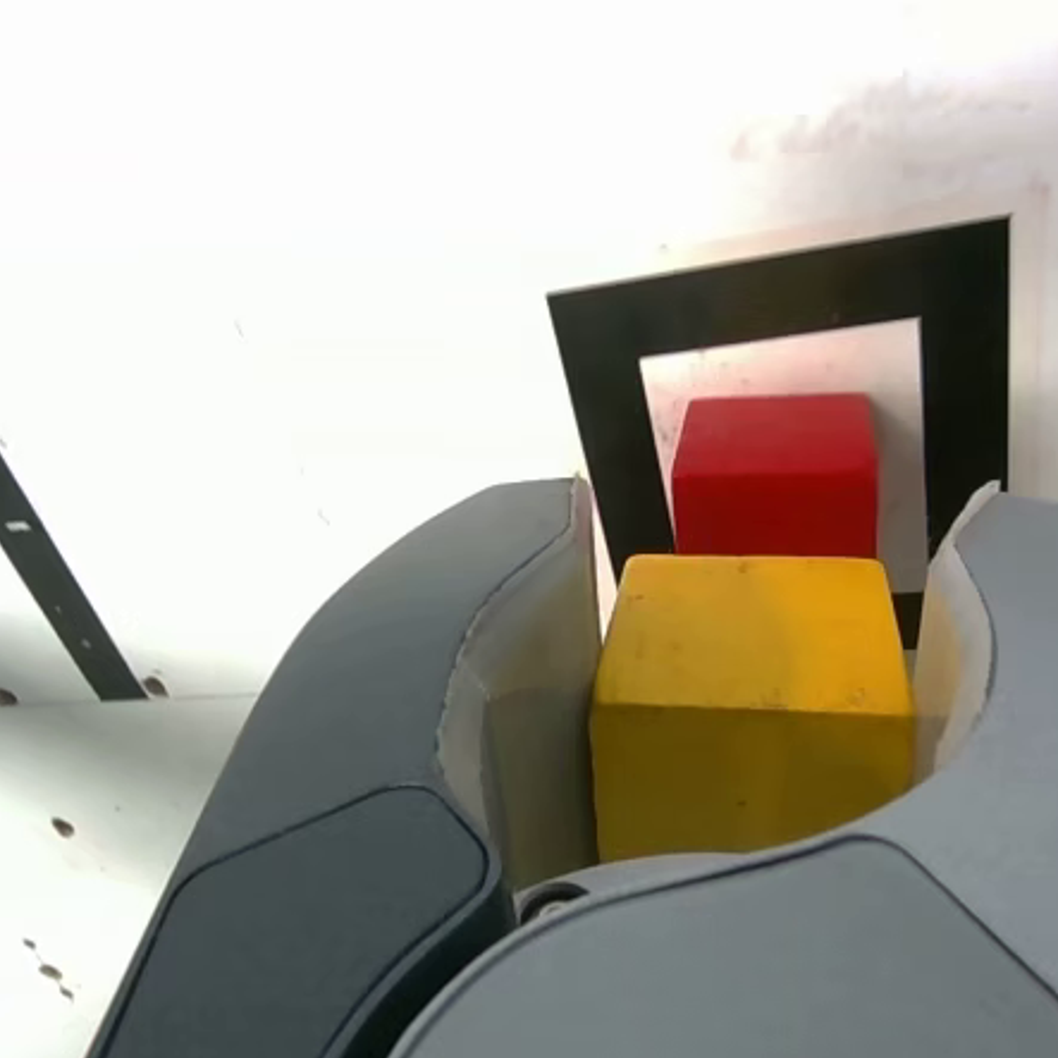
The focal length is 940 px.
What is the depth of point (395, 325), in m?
0.221
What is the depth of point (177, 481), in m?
0.259
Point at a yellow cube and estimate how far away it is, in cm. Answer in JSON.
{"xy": [753, 722], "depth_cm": 11.1}
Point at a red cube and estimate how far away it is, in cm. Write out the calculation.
Location: (774, 476)
Endpoints: (672, 476), (877, 476)
Size in the image = 877 - 672 = 205 px
True size ~ 3.8 cm
Distance from the camera = focal length * true size / size in the image = 940 * 3.8 / 205 = 17.4 cm
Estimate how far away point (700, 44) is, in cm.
17.8
